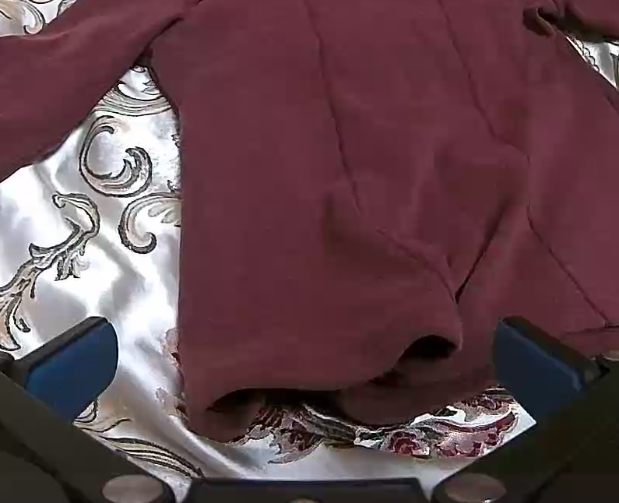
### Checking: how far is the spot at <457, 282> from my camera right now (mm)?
271 mm.

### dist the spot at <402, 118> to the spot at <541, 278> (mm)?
158 mm.

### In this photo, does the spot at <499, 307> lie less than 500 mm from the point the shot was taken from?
Yes.

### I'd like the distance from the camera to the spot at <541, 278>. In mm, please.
272 mm.

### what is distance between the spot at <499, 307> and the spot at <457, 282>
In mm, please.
24 mm.

